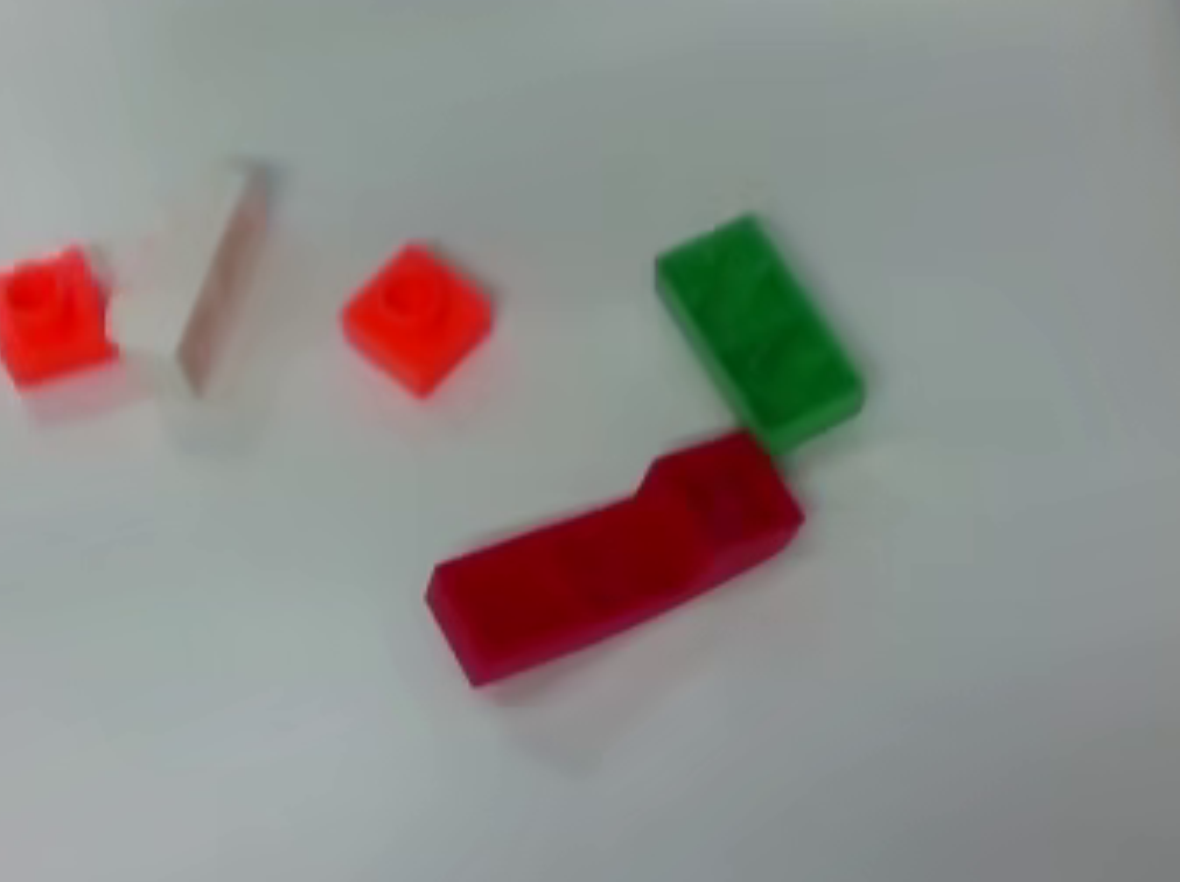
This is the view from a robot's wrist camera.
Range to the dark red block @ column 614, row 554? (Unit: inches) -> 10.9in
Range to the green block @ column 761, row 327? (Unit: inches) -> 11.3in
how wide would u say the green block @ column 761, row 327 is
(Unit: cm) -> 1.7cm
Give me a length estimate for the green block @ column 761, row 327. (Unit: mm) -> 33mm
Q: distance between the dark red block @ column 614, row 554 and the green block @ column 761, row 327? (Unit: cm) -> 3.9cm
